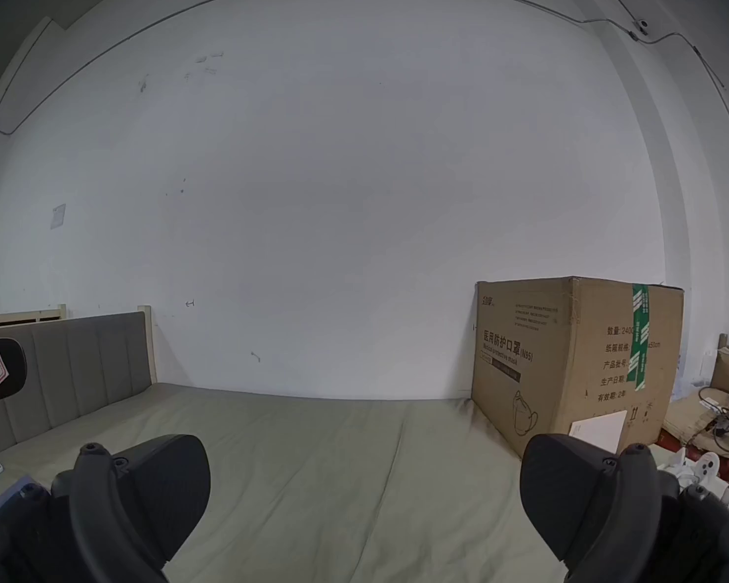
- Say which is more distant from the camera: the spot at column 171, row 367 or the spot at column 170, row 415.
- The spot at column 171, row 367
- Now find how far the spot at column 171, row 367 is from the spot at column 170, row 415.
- 42.5 centimetres
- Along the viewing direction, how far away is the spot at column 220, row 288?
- 112.5 centimetres
